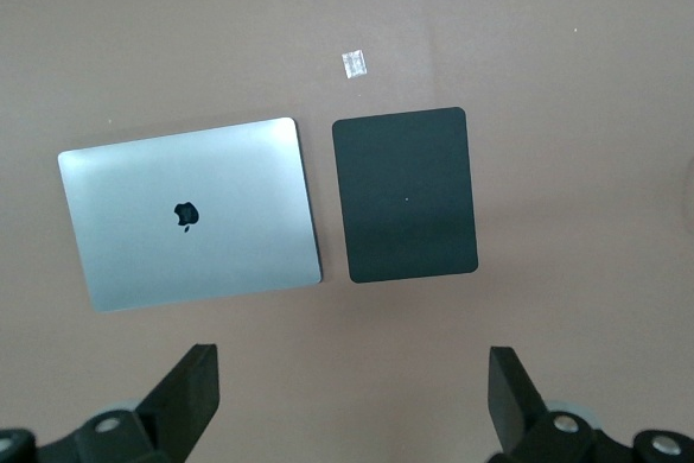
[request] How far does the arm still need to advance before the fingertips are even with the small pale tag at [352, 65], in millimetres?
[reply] 407 millimetres
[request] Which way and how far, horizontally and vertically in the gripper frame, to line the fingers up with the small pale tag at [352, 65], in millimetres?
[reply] 27 millimetres left, then 169 millimetres up
